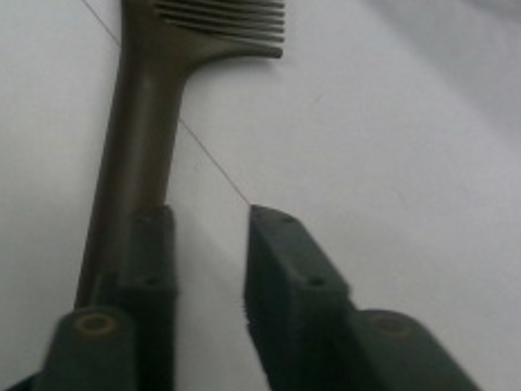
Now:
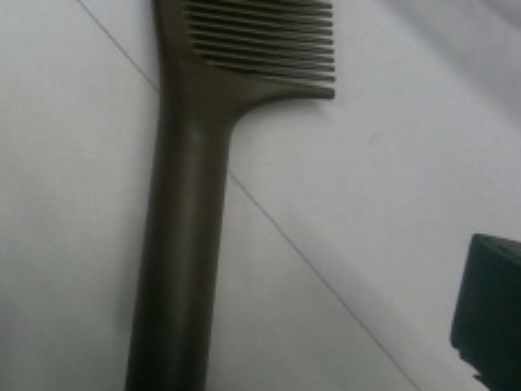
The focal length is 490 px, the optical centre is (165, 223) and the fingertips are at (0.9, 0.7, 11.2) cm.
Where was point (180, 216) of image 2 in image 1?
[131, 157]
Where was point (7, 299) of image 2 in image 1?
out of view
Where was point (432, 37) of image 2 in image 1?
[381, 6]
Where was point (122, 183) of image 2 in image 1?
[85, 129]
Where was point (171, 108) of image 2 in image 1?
[128, 60]
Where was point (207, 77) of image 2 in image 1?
[164, 33]
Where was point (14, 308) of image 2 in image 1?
out of view
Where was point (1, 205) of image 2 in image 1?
out of view
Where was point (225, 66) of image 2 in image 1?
[182, 25]
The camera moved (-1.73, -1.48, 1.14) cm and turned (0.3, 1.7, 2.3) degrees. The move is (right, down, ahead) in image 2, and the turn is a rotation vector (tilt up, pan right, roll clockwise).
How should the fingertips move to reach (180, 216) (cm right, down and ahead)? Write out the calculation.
In image 1: (131, 157)
Lens distortion: small
Without the rotation = (131, 157) rotated by (-0.3, -1.7, -2.3) degrees = (114, 161)
Shift in x = 114 − 180 = -66 px
Pixels from centre = 114 − 165 = -51 px
Depth = (focal length × move right − pixels from centre × move ahead) ÷ shift = (490 × (-1.73) − (-51) × 1.14) ÷ (-66) = (-847.7 − (-58.14)) ÷ (-66) = -789.56 ÷ (-66) = 12.0 cm
Right of the camera = (x − centre x) × depth ÷ focal length = (180 − 165) × 12.0 ÷ 490 = 0.4 cm
Down from the camera = (y − centre y) × depth ÷ focal length = (216 − 223) × 12.0 ÷ 490 = -0.2 cm
Offset = (right, down, depth) − fingertips = (0.4, -0.2, 12.0) − (0.9, 0.7, 11.2) = (-0.5, -0.9, 0.8) cm
Would closing now pinch that exact spot? maybe
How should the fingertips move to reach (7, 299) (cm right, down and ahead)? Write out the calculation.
In image 1: out of view, so can't triangulate
Estimated depth ≈ 13.1 cm
Right of the camera = (x − centre x) × depth ÷ focal length = (7 − 165) × 13.1 ÷ 490 = -4.2 cm
Down from the camera = (y − centre y) × depth ÷ focal length = (299 − 223) × 13.1 ÷ 490 = 2.0 cm
Offset = (right, down, depth) − fingertips = (-4.2, 2.0, 13.1) − (0.9, 0.7, 11.2) = (-5.1, 1.3, 1.9) cm
Would closing now pinch that exact spot? no
